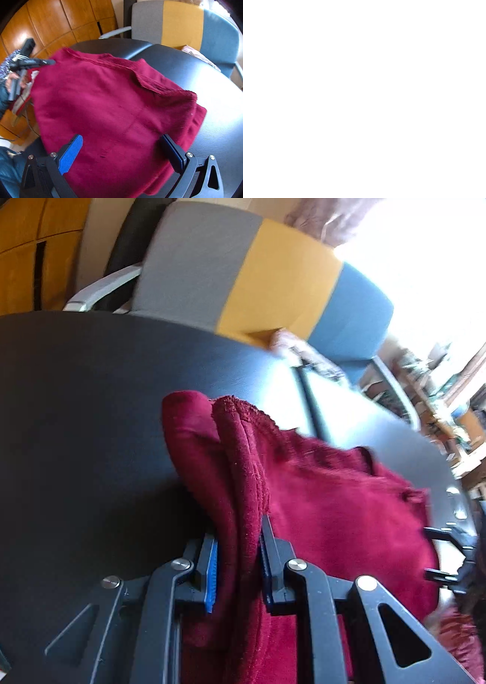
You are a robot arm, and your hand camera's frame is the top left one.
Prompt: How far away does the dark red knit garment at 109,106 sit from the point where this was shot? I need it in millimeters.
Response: 136 mm from the camera.

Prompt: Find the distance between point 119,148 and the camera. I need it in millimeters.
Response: The camera is 103 mm from point 119,148.

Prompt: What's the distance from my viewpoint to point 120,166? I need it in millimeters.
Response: Close to 88 mm.

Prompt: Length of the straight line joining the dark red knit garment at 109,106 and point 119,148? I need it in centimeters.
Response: ~6.2 cm

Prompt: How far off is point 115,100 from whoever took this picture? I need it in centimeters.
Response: 14.3 cm, roughly.

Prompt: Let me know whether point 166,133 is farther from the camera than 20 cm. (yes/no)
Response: No.

